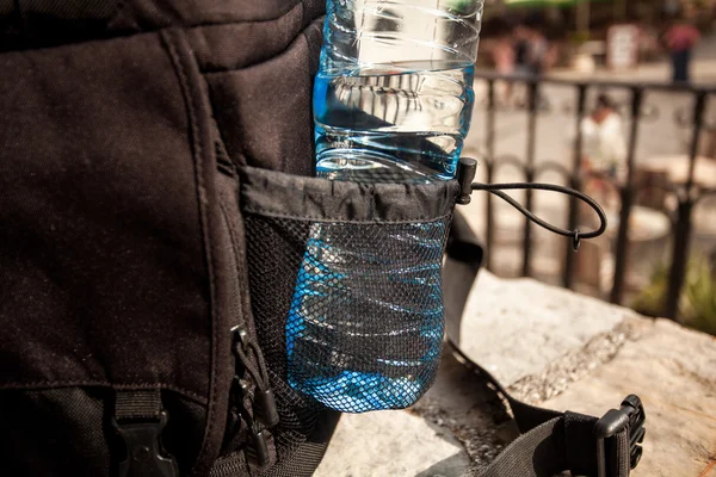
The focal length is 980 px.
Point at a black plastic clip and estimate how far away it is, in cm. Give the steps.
Pixel: (465, 179)
Edge pixels: (463, 204), (468, 158)
Size in pixels = sqrt((468 - 463)^2 + (204 - 158)^2) = 46 px
Actual size ≈ 2.5 cm
Depth = focal length * actual size / size in pixels = 980 * 2.5 / 46 = 53.3 cm
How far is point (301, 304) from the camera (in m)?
0.512
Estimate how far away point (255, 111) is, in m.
0.475
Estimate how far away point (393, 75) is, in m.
0.607
